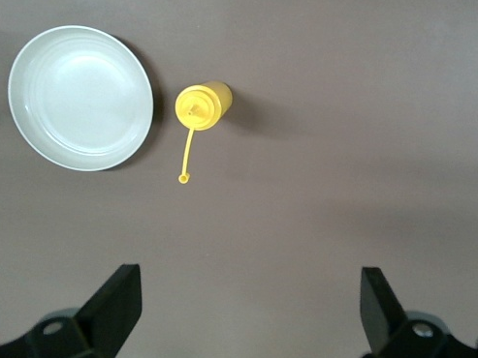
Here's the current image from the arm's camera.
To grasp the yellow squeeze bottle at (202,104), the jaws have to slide left.
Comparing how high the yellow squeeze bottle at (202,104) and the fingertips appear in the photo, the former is higher.
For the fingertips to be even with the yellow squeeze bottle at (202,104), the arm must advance 9 in.
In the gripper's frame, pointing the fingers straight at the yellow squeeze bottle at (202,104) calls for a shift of 3 in to the left and 3 in up.
